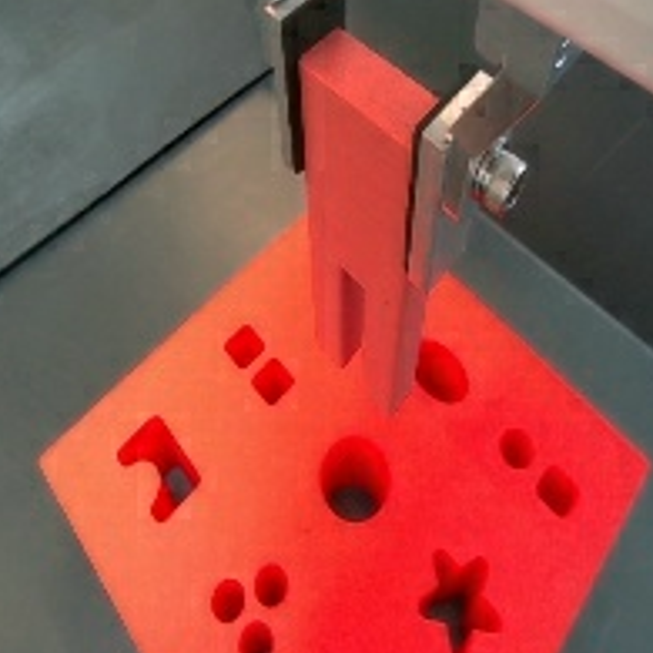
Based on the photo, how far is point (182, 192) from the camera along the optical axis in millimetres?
425

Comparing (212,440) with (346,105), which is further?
(212,440)

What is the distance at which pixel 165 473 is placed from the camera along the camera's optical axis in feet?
1.037

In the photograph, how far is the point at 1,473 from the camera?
0.322 m

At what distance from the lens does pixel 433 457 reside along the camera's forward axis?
0.899ft

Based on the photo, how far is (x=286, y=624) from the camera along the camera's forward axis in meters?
0.239

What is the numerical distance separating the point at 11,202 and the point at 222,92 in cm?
18.5

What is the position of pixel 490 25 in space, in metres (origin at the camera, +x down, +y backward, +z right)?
(-0.044, -0.099, 0.032)

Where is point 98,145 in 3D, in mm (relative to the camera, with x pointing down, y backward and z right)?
(-108, -416, -181)

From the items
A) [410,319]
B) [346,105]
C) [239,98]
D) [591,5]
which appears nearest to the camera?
[591,5]

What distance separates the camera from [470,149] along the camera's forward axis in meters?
0.103

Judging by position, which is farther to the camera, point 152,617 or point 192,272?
point 192,272

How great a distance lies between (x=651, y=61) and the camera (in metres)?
0.066

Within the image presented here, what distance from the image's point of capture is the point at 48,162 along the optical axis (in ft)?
1.308

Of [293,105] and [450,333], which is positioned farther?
[450,333]

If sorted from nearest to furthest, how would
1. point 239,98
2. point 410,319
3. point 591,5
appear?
point 591,5, point 410,319, point 239,98

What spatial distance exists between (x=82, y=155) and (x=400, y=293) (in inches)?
13.95

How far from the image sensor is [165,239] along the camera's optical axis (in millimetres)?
404

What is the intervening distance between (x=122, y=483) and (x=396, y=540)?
139mm

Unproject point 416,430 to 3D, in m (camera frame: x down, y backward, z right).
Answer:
(0.042, -0.281, 0.049)

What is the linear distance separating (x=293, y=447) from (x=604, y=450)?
166 millimetres

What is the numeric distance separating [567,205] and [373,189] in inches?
11.46

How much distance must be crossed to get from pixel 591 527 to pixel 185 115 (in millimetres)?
384
